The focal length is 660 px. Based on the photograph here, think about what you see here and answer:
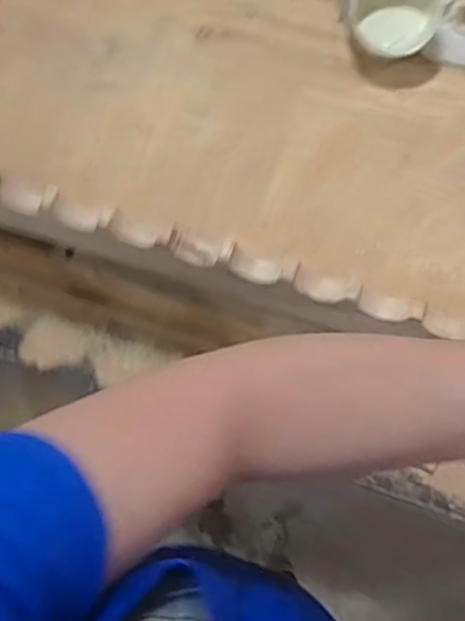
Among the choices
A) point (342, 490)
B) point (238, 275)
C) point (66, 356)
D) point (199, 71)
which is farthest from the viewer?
point (342, 490)

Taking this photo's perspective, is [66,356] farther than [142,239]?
Yes

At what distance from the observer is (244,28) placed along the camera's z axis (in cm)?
63.1

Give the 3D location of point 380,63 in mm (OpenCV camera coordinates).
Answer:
(143, -237, 610)

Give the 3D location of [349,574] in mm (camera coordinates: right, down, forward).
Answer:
(227, 504, 1290)

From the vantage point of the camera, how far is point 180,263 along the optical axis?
524mm

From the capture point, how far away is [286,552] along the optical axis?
1.36 meters

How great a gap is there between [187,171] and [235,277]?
12.6 centimetres

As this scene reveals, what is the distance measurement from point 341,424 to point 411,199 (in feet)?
0.98

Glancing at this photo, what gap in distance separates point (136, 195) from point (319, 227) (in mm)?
163

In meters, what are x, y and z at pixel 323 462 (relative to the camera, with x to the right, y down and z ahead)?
(0.045, 0.074, 0.327)

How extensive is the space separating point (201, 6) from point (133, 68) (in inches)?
3.67

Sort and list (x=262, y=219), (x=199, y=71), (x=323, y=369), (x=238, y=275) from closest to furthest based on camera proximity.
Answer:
(x=323, y=369) < (x=238, y=275) < (x=262, y=219) < (x=199, y=71)

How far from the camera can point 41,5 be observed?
654mm

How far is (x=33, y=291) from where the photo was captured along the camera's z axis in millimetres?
739

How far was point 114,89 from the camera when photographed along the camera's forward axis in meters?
0.62

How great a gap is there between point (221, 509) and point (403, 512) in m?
0.37

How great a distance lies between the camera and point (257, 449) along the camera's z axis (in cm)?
31.4

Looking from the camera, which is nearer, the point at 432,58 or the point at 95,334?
the point at 432,58

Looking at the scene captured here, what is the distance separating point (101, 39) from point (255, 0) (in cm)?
15.8

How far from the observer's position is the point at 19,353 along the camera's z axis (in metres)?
0.72

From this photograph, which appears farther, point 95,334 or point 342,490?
point 342,490

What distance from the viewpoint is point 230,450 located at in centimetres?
30.8
